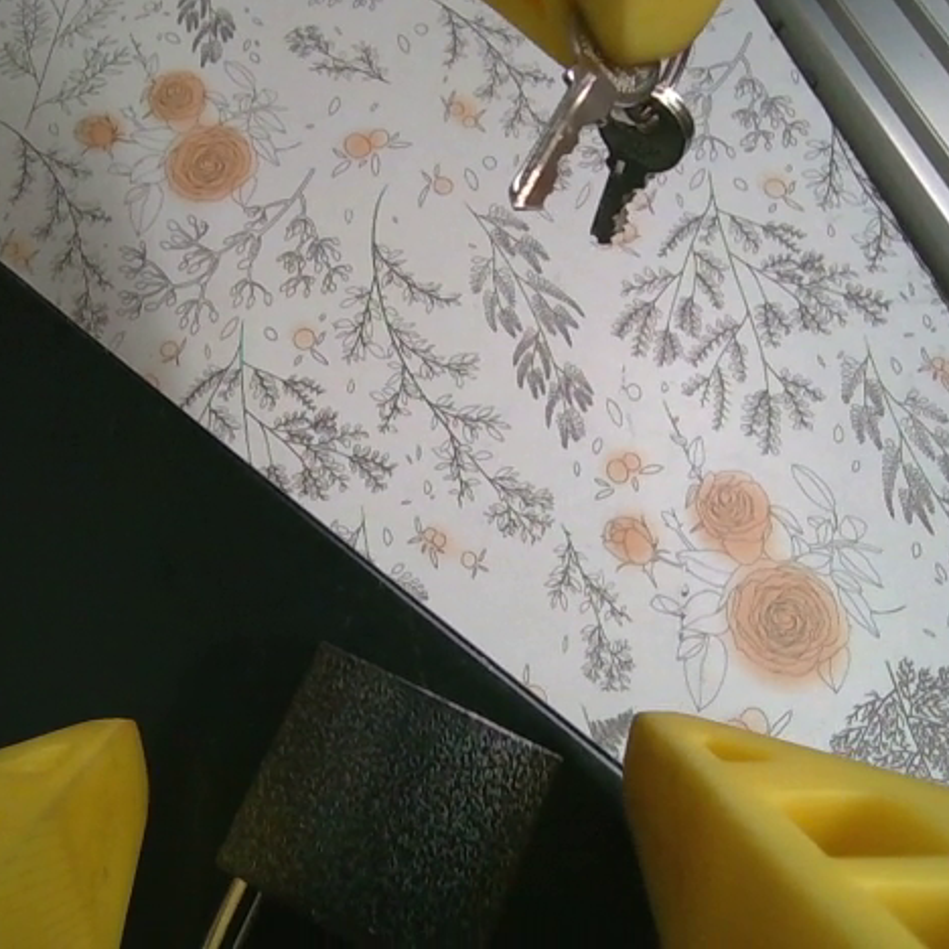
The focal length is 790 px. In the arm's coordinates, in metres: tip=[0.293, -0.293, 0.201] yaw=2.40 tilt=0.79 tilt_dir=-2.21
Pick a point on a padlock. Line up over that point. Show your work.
Padlock: at (396, 799)
Where the gripper would land: (385, 752)
Offset right in the image ≈ 0.002 m
Offset up in the image ≈ -0.005 m
Image right, in the arm's axes = (cos(yaw), sin(yaw)) = (cos(2.40), sin(2.40)) = (-0.737, 0.675)
Image up, in the arm's axes = (-sin(yaw), cos(yaw)) = (-0.675, -0.737)
Move = offset right × image right + offset up × image up = 0.002 × (-0.737, 0.675) + (-0.005) × (-0.675, -0.737) = (0.002, 0.005) m
New position = tip + move = (0.293, -0.293) + (0.002, 0.005) = (0.295, -0.288) m
Length of the move = √(0.002² + 0.005²) = 0.005 m
Already lined up (within 0.02 m)? 0.005 < 0.02, so yes
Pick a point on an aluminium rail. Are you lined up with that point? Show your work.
Aluminium rail: at (911, 118)
Where the gripper would land: (385, 752)
Offset right in the image ≈ 0.207 m
Offset up in the image ≈ 0.241 m
Image right, in the arm's axes = (cos(yaw), sin(yaw)) = (cos(2.40), sin(2.40)) = (-0.737, 0.675)
Image up, in the arm's axes = (-sin(yaw), cos(yaw)) = (-0.675, -0.737)
Move = offset right × image right + offset up × image up = 0.207 × (-0.737, 0.675) + 0.241 × (-0.675, -0.737) = (-0.315, -0.038) m
New position = tip + move = (0.293, -0.293) + (-0.315, -0.038) = (-0.022, -0.331) m
Length of the move = √((-0.315)² + (-0.038)²) = 0.317 m
Lined up (within 0.02 m)? 0.317 ≥ 0.02, so no
